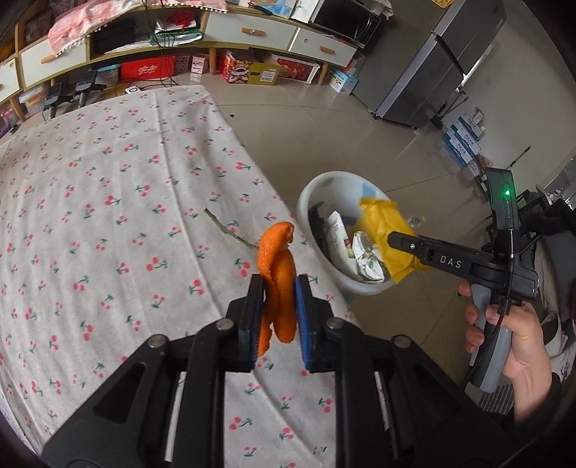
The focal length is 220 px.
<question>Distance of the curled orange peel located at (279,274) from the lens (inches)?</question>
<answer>About 4.5 inches from the camera.</answer>
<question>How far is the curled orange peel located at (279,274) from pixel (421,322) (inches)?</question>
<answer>Best guess: 31.8 inches.</answer>
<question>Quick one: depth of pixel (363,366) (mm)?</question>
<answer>Depth: 54 millimetres.</answer>
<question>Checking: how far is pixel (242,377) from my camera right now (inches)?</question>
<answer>Around 5.7 inches.</answer>
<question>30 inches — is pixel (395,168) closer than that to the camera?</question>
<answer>no</answer>
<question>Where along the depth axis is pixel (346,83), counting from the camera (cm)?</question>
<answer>The depth is 129.5 centimetres.</answer>
